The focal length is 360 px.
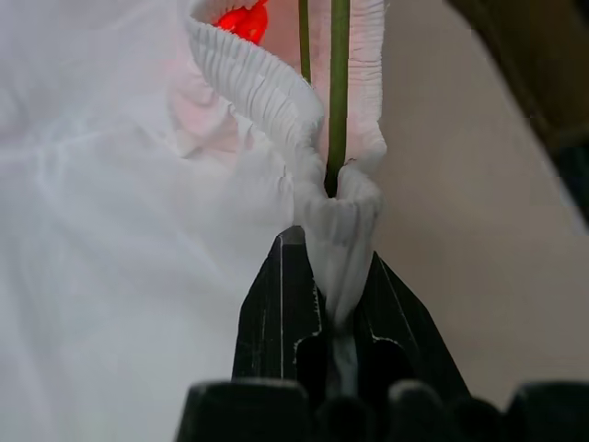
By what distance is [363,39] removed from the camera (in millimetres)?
99

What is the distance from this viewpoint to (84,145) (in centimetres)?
18.9

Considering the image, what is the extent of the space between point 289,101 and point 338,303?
54 millimetres

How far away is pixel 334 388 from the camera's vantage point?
62mm

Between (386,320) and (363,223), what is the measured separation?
0.02 metres

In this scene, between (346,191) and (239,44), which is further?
(239,44)

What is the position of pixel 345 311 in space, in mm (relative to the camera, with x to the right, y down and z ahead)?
(10, 16, 65)

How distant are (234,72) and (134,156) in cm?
10.1

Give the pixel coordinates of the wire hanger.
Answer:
(338,91)

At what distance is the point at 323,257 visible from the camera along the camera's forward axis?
2.60 inches

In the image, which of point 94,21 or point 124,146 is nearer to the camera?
point 124,146

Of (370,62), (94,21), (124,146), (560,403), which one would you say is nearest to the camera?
(560,403)

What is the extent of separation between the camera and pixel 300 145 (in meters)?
0.08

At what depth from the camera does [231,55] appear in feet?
0.34

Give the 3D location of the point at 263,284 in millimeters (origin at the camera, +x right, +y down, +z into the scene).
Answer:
(-5, 12, 67)

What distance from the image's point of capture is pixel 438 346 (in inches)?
2.40

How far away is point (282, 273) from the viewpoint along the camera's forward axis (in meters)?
0.07
